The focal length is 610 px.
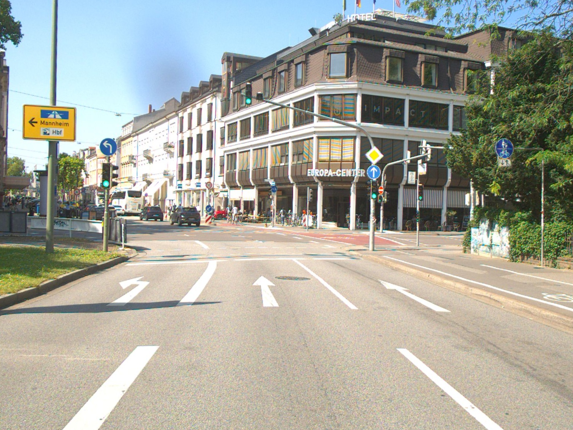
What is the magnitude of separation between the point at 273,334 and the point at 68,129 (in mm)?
13228

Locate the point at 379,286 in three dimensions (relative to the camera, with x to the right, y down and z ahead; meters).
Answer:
(2.10, 1.53, 13.77)

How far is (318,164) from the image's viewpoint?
1977 inches

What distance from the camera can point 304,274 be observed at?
15829mm

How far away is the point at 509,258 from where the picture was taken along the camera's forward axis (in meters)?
21.9

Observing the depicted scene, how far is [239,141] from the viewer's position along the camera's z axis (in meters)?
66.7

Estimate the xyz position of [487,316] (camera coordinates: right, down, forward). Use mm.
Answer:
(3224, 1560, 9837)

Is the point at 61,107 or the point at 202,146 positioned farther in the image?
the point at 202,146

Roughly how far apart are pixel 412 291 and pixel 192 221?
37793 mm

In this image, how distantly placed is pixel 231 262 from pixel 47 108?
23.6 feet

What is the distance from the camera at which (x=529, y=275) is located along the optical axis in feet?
52.0

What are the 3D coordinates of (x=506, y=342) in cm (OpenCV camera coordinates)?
(280, 155, 779)

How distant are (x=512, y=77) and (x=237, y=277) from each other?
45.2 feet

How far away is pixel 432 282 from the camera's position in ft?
50.4

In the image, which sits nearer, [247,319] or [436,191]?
[247,319]

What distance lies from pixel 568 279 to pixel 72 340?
12.3m

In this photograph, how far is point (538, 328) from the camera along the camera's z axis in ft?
29.5

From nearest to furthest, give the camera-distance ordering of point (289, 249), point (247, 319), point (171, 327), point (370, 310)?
point (171, 327) → point (247, 319) → point (370, 310) → point (289, 249)

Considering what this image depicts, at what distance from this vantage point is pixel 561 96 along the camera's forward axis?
1788 cm

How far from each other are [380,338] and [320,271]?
9.28 meters

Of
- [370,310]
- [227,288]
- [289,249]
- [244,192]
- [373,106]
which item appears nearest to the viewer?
[370,310]

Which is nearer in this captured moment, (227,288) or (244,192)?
(227,288)

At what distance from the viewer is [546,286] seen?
13352 millimetres
